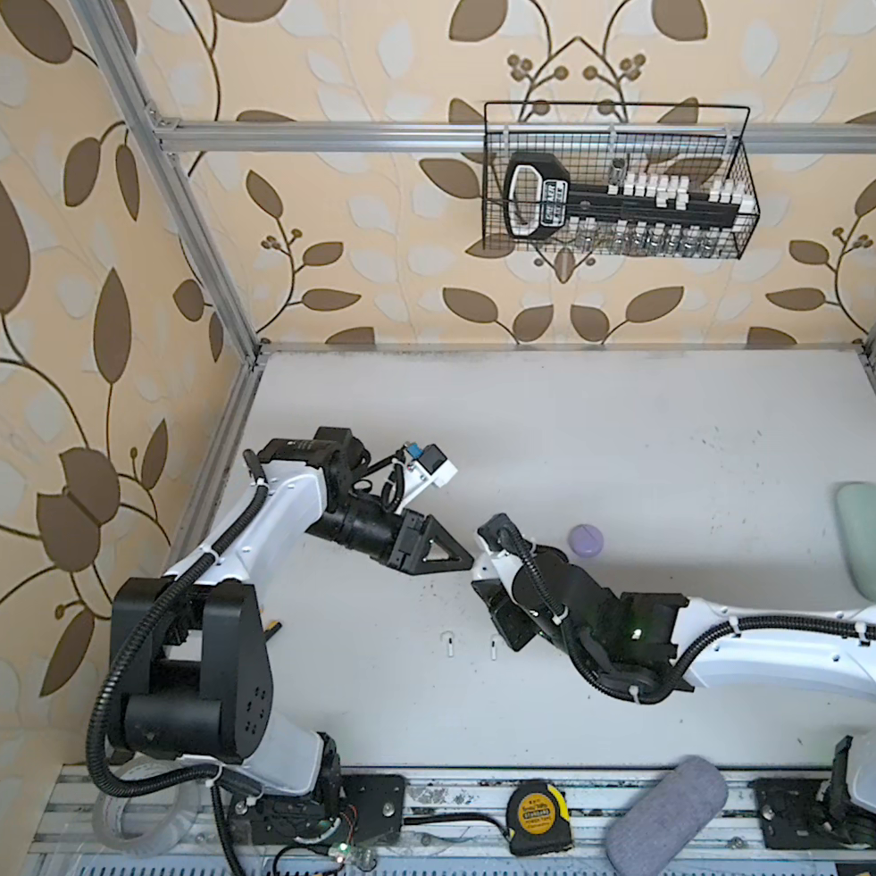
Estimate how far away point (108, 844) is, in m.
0.707
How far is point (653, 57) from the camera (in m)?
0.866
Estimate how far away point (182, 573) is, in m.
0.478
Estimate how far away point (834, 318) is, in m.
1.206
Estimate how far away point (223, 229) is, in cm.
107.7
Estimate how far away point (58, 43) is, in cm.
79.5
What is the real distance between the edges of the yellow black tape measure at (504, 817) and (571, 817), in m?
0.072
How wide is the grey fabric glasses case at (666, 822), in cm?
6.7
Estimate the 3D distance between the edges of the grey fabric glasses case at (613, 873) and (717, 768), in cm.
16.3
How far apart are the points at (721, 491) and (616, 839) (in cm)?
51.7
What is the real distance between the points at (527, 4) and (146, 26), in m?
0.489
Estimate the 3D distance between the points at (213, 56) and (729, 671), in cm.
95.8
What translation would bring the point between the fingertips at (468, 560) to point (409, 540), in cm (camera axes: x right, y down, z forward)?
-5.8, -3.6, -6.9
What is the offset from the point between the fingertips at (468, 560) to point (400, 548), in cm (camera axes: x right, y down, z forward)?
-6.7, -2.9, -7.5
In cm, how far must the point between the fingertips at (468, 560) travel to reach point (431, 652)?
18.4
